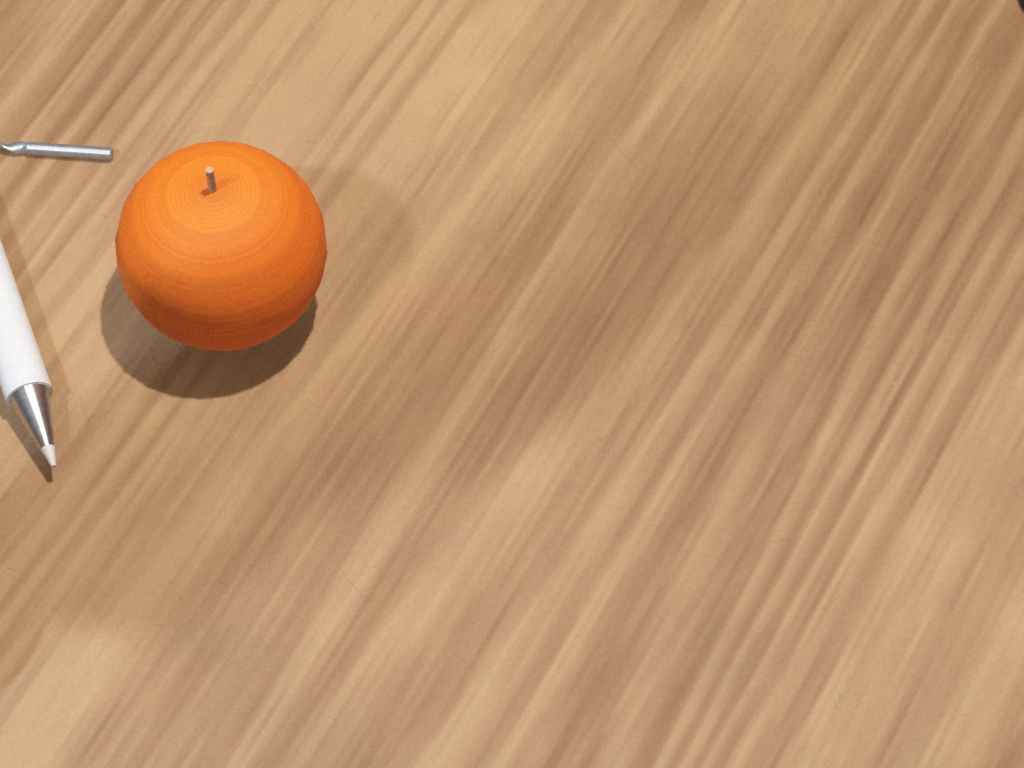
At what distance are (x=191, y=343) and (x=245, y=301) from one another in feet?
0.091

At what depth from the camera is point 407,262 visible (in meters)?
0.956

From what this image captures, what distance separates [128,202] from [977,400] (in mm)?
268

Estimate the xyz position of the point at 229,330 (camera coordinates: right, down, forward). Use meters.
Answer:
(-0.085, -0.016, 0.905)

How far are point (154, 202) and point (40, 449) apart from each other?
0.083 metres

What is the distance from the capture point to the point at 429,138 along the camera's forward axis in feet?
3.222

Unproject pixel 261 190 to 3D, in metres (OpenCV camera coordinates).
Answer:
(-0.075, -0.058, 0.901)

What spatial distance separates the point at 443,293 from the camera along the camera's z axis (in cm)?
95.0

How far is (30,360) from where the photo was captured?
921mm

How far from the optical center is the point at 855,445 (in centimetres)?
91.9

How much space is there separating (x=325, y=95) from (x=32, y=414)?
15.6 cm

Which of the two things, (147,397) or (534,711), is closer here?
(534,711)

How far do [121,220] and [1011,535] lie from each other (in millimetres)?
286

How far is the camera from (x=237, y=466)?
3.007 ft

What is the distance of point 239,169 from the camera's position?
0.904 meters

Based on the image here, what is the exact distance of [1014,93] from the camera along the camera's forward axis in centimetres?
99.0

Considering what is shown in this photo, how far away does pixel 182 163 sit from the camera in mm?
907

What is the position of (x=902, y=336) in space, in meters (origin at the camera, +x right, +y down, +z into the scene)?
(0.123, -0.015, 0.940)

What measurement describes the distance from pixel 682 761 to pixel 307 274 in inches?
7.33
